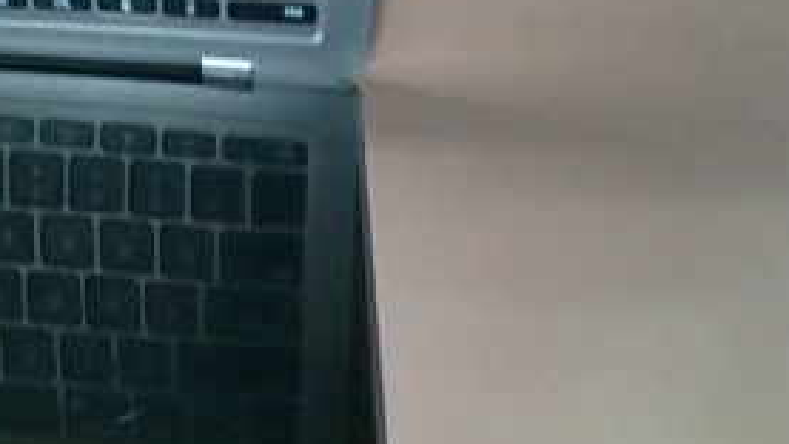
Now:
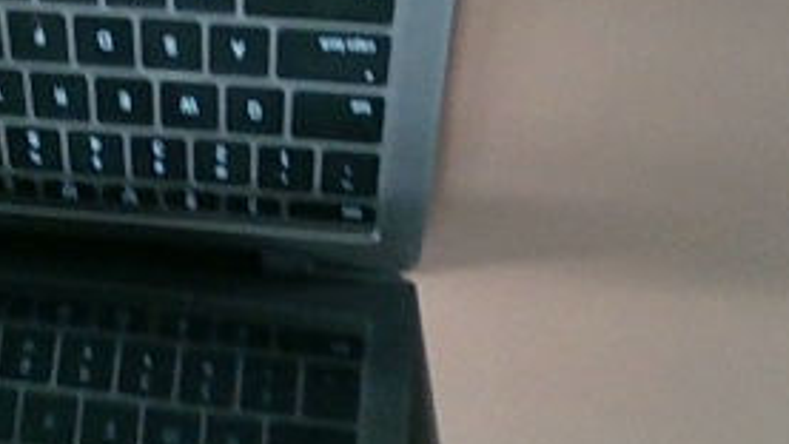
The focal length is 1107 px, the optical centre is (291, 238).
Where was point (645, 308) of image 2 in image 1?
[591, 110]
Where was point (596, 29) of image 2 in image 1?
out of view
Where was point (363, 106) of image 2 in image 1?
out of view
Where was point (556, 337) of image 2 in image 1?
[503, 144]
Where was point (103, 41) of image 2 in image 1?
out of view
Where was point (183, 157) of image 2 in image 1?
out of view
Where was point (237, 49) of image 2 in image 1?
out of view
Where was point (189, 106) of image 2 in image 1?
out of view
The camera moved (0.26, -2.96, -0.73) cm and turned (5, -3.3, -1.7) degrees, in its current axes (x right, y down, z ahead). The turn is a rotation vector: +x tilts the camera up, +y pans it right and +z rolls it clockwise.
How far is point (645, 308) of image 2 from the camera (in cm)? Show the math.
Same point in image 1: (591, 110)
Lens distortion: small
Corrected for the turn = (591, 110) rotated by (-5, 3.3, 1.7) degrees = (661, 216)
Disparity in y = 216 - 308 = -92 px
Pixels from centre = 216 - 238 = -22 px
Depth = (focal length * move down - pixels from centre * move ahead) / disparity = (1107 * (-2.96) - (-22) * (-0.73)) / (-92) = (-3276.72 - 16.06) / (-92) = -3292.78 / (-92) = 35.8 cm
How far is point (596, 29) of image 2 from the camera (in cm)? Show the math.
Same point in image 1: out of view, so can't triangulate
Depth ~ 30.0 cm
